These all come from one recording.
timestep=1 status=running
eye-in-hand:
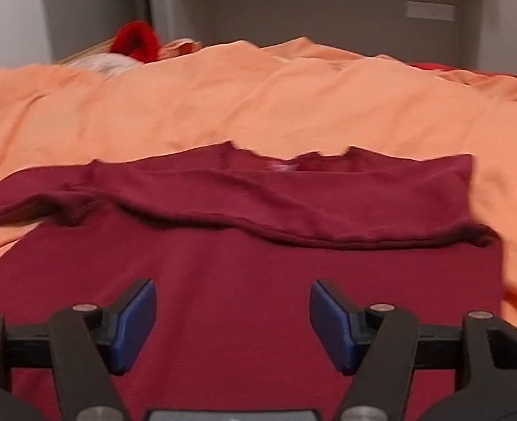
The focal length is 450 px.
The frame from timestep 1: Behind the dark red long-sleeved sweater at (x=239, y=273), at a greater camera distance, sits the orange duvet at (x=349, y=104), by 353 mm.
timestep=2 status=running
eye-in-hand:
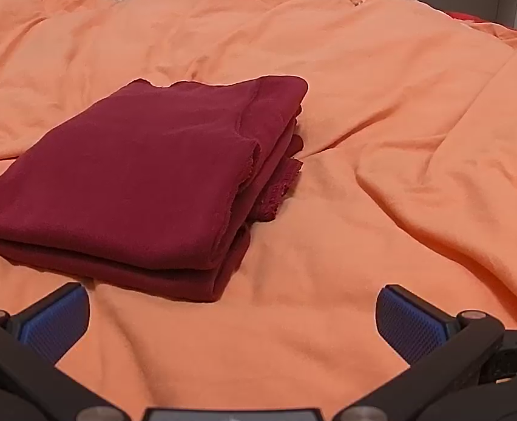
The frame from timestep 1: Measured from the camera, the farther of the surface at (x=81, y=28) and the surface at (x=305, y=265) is the surface at (x=81, y=28).
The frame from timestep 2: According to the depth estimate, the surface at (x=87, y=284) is 254 mm from the camera.
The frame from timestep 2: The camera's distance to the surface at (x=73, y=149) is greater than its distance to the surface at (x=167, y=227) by 75 mm.
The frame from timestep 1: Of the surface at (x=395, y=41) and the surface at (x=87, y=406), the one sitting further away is the surface at (x=395, y=41).
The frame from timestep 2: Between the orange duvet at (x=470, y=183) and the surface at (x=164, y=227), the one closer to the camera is the surface at (x=164, y=227).
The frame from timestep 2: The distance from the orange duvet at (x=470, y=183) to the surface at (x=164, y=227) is 207 mm.
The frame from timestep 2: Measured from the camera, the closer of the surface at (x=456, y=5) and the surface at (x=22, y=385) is the surface at (x=22, y=385).
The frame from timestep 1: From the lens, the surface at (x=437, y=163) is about 458 mm away.
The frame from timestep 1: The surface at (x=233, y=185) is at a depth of 439 mm.
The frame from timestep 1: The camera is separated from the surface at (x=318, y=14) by 2426 mm.
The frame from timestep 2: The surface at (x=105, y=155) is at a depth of 311 mm.
